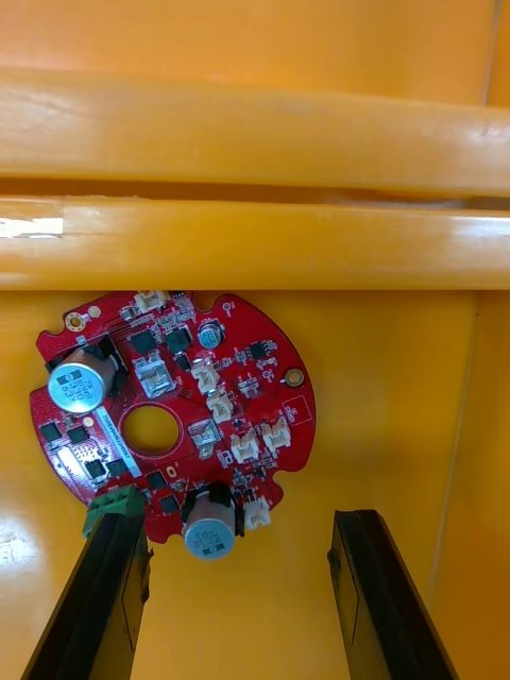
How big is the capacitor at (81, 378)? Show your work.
True size ≈ 1.7 cm
Edge pixels: (71, 413), (89, 352)
Apparent size = sqrt((89 - 71)^2 + (413 - 352)^2) = 64 px
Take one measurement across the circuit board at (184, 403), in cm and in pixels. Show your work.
True size ≈ 9.1 cm
Edge pixels: (41, 446), (305, 368)
Apparent size = sqrt((305 - 41)^2 + (446 - 368)^2) = 275 px
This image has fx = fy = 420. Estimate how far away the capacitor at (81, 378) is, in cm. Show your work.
Depth = focal length * true size / apparent size = 420 * 1.7 / 64 = 11.2 cm
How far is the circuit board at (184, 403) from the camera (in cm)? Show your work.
Depth = focal length * true size / apparent size = 420 * 9.1 / 275 = 13.9 cm
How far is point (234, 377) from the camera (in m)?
0.133
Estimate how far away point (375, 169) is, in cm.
7.1
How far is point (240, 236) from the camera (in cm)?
7.0
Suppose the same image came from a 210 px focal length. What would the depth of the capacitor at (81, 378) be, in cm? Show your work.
Depth = focal length * true size / apparent size = 210 * 1.7 / 64 = 5.6 cm
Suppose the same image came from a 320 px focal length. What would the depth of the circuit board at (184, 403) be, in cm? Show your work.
Depth = focal length * true size / apparent size = 320 * 9.1 / 275 = 10.6 cm
